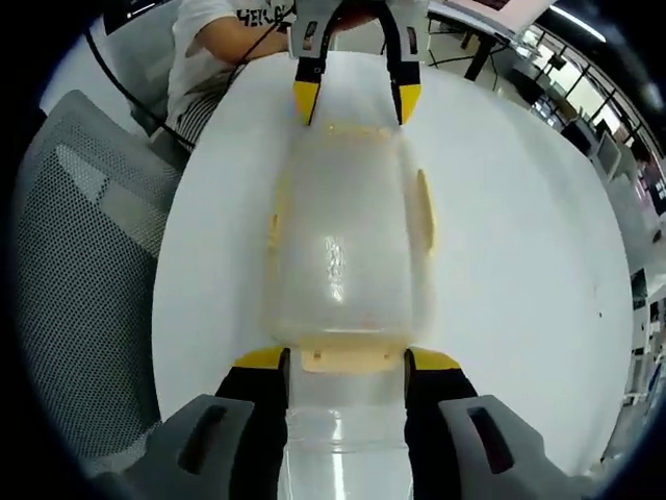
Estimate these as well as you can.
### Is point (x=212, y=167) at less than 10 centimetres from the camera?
no

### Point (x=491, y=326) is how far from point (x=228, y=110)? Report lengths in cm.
approximately 34.8 centimetres

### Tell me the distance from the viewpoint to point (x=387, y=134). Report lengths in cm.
approximately 19.6 centimetres

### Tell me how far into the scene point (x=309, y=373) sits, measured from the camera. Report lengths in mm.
approximately 125 millimetres

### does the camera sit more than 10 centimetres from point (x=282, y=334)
yes

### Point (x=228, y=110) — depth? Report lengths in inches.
approximately 7.7 inches

